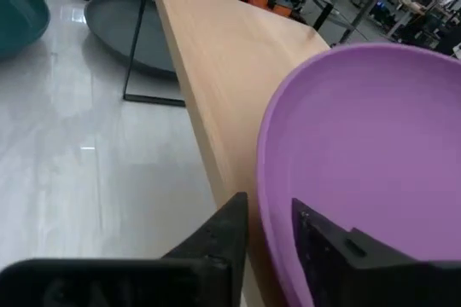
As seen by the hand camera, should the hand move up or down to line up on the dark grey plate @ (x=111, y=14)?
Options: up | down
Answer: up
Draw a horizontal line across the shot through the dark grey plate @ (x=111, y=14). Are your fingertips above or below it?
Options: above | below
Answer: below
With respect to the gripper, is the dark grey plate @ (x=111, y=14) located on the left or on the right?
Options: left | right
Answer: left
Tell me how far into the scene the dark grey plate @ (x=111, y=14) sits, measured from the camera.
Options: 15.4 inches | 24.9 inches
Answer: 15.4 inches
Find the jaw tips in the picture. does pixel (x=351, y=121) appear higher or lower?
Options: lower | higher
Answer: higher
